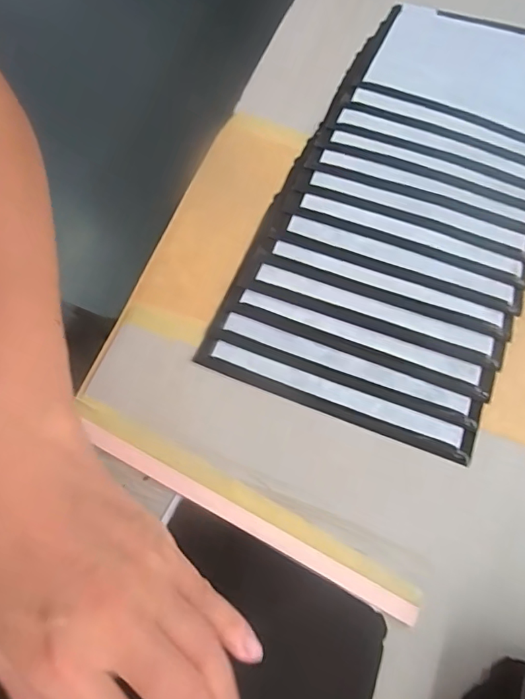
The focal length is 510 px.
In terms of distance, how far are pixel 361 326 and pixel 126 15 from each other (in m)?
2.51

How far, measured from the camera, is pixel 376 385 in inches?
12.19

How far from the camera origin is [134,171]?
8.436 ft

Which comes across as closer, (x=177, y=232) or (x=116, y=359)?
(x=116, y=359)

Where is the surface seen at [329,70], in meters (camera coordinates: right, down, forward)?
(0.126, -0.524, 0.957)

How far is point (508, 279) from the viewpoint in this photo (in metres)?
0.34

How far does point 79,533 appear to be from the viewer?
203 millimetres

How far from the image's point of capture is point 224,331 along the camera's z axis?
1.050 ft

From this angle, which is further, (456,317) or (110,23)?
(110,23)

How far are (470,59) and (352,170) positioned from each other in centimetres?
17.6

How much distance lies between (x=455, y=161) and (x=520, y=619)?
0.980 feet

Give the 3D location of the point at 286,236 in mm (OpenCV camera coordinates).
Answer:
(16, -76, 345)

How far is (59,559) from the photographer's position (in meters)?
0.19

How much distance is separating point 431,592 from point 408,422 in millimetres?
91

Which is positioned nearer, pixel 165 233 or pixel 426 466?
pixel 426 466

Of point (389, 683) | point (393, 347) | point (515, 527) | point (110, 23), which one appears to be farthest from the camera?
point (110, 23)

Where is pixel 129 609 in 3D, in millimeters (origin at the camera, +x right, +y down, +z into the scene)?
(-51, 101, 197)

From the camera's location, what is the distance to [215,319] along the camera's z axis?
32.4 centimetres

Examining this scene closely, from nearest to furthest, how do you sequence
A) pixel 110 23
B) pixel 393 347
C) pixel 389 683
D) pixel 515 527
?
pixel 389 683 → pixel 515 527 → pixel 393 347 → pixel 110 23

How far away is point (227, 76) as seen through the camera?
236.2 centimetres

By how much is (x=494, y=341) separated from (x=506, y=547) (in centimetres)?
12.2

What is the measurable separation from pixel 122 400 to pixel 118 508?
0.09m

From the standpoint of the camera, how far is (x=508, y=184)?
0.37 meters
